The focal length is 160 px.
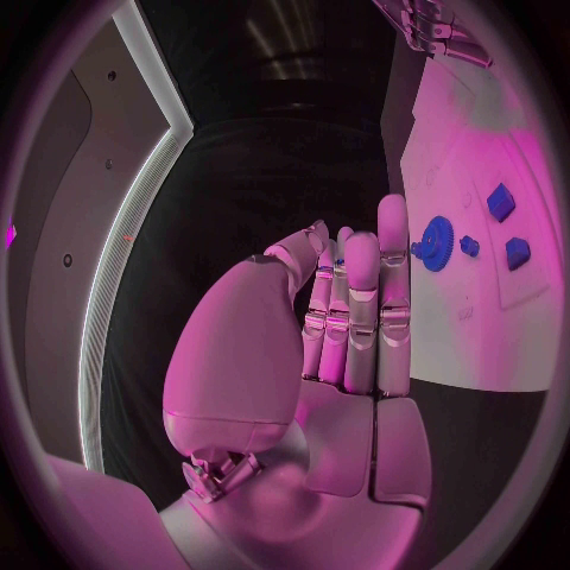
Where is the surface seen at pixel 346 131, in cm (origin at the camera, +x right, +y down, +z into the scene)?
(33.8, -70.6, 72.4)

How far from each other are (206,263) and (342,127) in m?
0.97

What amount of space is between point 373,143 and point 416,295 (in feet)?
2.79

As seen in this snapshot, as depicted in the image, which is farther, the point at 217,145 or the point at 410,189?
the point at 217,145

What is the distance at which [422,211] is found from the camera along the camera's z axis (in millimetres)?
199

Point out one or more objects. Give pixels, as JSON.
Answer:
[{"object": "gear", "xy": [435, 238]}]

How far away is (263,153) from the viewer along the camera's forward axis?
802 mm

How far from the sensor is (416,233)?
0.22 metres

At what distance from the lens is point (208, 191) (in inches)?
32.72

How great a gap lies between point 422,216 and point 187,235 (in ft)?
3.26

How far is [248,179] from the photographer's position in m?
0.78

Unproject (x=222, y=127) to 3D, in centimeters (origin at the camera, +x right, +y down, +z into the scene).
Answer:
(-51.4, -101.1, 99.4)

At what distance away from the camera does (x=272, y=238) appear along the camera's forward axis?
26.32 inches

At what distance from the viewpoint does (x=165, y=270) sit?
2.553 ft

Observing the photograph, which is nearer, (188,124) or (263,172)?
(263,172)

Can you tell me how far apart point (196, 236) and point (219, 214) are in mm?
159

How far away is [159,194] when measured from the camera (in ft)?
3.27

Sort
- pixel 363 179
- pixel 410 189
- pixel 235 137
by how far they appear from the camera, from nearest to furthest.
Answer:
pixel 410 189 < pixel 363 179 < pixel 235 137
